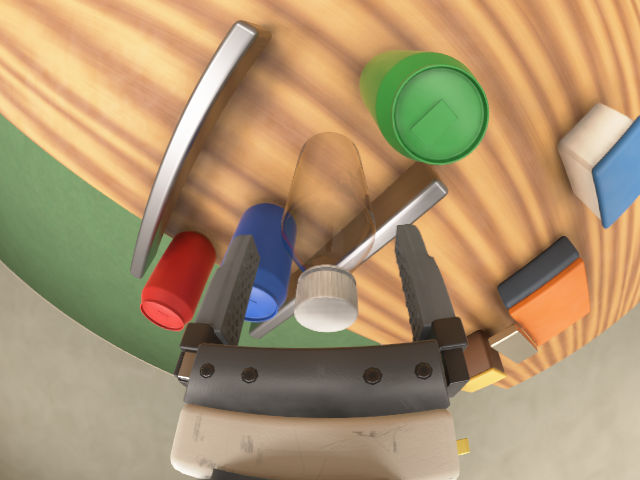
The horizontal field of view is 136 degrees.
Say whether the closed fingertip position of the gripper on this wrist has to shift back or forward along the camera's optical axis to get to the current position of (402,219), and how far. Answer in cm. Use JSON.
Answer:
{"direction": "forward", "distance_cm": 10.5}

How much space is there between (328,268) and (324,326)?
29 mm

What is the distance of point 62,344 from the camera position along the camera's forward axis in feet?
6.998

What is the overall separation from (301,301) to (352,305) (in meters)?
0.022

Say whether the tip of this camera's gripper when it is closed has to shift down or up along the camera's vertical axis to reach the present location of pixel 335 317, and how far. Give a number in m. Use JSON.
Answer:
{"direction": "down", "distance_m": 0.035}

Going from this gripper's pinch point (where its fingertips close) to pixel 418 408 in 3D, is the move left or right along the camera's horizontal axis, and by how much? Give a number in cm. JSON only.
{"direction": "right", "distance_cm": 2.1}

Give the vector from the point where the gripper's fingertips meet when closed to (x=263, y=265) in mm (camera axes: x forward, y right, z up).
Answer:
(85, -48, -20)

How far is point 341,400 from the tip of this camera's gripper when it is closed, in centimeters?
8.3

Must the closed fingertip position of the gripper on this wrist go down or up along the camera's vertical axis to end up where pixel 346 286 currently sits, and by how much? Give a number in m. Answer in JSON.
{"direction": "down", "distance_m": 0.020}

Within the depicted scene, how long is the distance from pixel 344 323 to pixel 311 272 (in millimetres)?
29

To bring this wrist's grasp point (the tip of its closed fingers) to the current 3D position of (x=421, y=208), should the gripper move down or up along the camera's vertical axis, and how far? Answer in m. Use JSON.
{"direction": "up", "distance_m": 0.029}

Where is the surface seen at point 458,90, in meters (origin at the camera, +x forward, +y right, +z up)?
(0.108, 0.069, 0.075)

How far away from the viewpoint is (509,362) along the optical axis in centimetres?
60.7

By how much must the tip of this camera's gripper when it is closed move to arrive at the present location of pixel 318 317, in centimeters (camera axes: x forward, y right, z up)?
(-0.9, -0.3, -3.5)

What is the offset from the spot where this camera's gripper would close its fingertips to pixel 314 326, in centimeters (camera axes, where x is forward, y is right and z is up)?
(-0.3, -0.5, -4.1)

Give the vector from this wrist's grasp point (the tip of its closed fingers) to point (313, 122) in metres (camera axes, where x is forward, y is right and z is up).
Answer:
(0.104, -0.008, 0.111)

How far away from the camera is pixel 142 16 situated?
0.154m

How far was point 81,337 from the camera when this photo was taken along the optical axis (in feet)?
7.851

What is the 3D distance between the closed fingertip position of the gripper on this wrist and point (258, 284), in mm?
98

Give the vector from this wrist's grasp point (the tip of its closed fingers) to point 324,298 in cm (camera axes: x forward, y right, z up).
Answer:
(-1.8, 0.0, -2.4)
